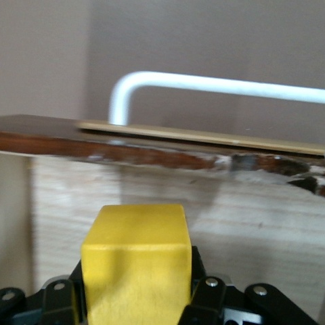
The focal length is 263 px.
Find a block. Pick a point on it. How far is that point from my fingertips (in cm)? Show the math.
Where the fingertips would meet: at (142, 258), depth: about 16.4 cm
Block: at (135, 260), depth: about 11.6 cm
Forward = object depth - fingertip depth = 11.6 - 16.4 = -4.8 cm
Right of the fingertips: about 0.0 cm
Down from the fingertips: about -1.7 cm
Total distance = sqrt(forward^2 + right^2 + down^2) = sqrt((-4.8)^2 + 0.0^2 + (-1.7)^2) = 5.1 cm
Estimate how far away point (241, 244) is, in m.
0.205
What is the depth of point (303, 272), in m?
0.207
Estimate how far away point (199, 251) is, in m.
0.209
